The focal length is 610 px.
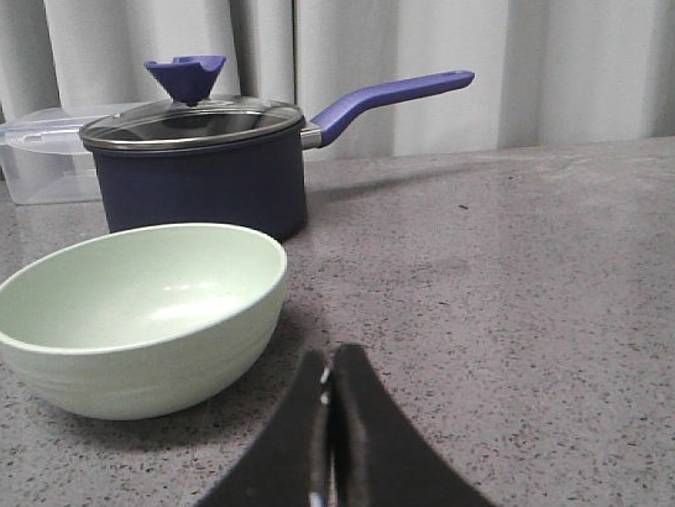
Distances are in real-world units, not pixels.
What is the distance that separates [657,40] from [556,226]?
0.34 metres

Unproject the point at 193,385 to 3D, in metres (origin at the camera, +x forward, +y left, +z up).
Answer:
(0.251, 0.059, -0.054)

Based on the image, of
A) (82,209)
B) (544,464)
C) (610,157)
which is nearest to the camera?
(544,464)

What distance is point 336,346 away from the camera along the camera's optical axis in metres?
0.33

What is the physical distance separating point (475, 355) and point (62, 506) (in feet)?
0.64

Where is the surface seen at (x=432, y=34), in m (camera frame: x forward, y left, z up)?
(0.660, -0.103, 0.240)

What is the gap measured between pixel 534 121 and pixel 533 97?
3.0 cm

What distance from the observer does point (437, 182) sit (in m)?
0.59

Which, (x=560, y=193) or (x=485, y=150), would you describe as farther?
(x=485, y=150)

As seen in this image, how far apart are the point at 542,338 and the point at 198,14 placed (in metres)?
0.51

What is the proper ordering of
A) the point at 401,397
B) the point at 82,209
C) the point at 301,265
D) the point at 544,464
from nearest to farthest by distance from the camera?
the point at 544,464
the point at 401,397
the point at 301,265
the point at 82,209

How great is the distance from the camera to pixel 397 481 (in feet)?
0.23

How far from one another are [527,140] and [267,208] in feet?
1.31

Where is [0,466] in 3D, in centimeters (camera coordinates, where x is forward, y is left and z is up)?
(25.6, 14.0, -8.8)

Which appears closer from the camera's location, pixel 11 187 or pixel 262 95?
pixel 11 187

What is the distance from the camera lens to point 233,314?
9.70 inches

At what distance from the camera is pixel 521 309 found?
35.0 cm

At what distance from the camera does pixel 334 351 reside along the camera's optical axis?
32.2 cm

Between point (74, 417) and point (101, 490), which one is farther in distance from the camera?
point (74, 417)

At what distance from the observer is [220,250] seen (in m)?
0.35

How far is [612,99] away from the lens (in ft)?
2.27

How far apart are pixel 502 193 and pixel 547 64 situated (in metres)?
0.23

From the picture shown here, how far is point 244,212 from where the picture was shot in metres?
0.43
